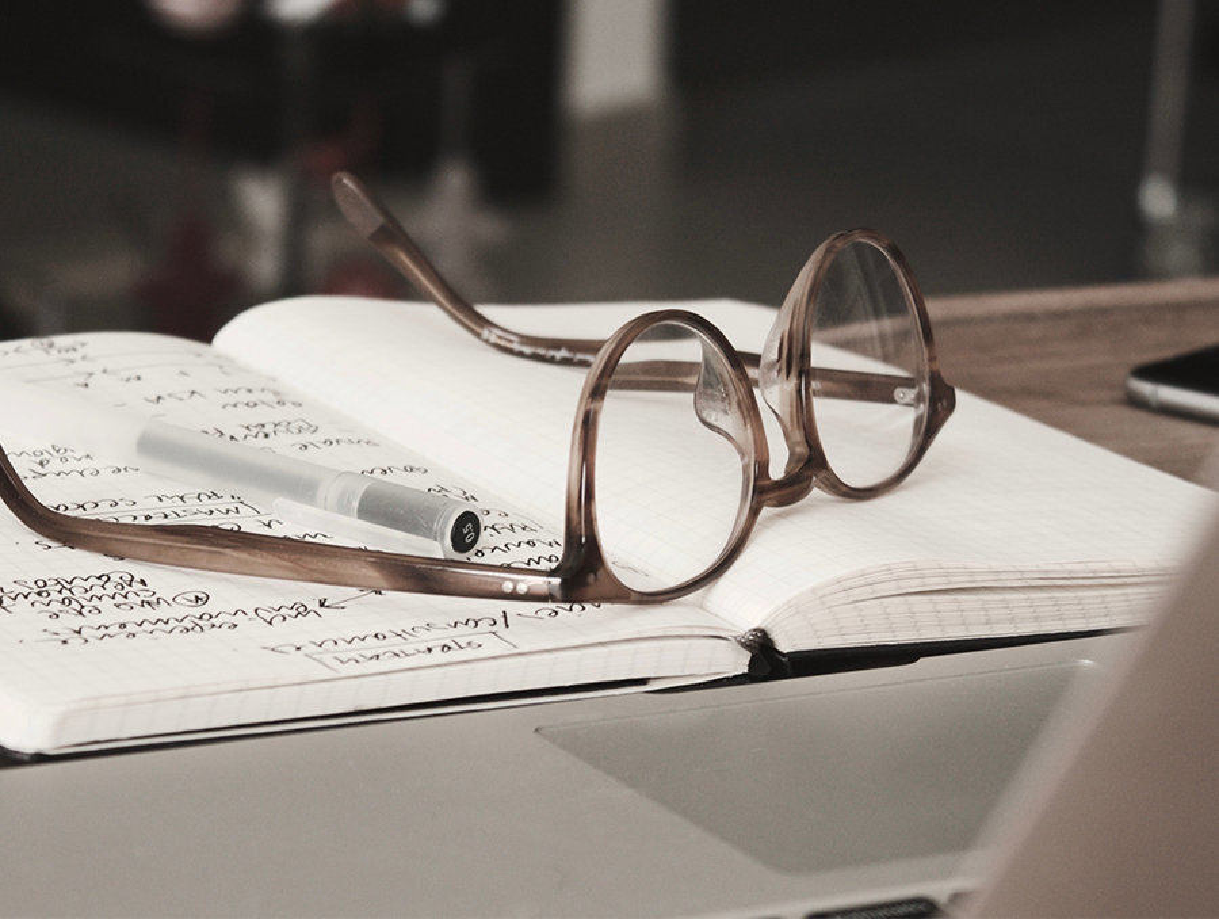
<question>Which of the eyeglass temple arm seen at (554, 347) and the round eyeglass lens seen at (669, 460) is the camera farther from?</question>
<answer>eyeglass temple arm</answer>
